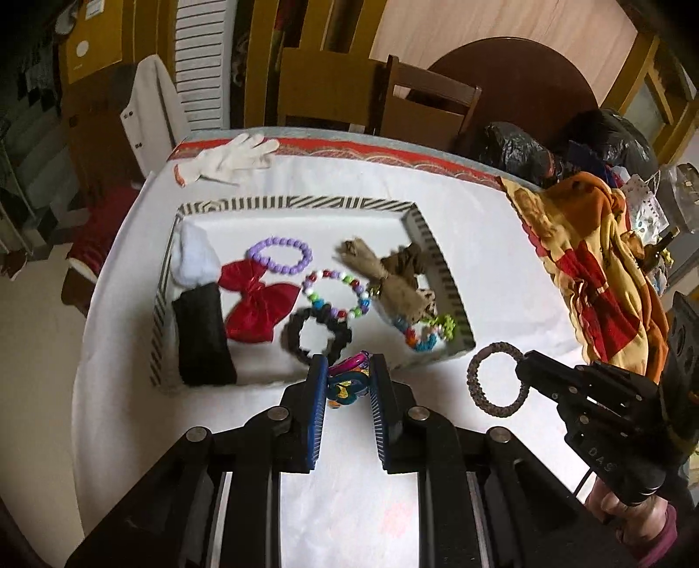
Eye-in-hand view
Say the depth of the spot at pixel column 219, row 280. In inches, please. 10.5 inches from the camera.
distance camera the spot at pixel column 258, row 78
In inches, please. That's 27.1 inches.
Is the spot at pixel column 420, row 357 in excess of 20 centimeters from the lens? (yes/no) Yes.
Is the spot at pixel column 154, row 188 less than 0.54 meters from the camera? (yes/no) Yes.
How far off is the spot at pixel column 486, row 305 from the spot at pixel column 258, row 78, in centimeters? Estimated: 100.4 centimeters.
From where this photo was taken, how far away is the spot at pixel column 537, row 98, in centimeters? I'd estimate 74.2 centimeters.
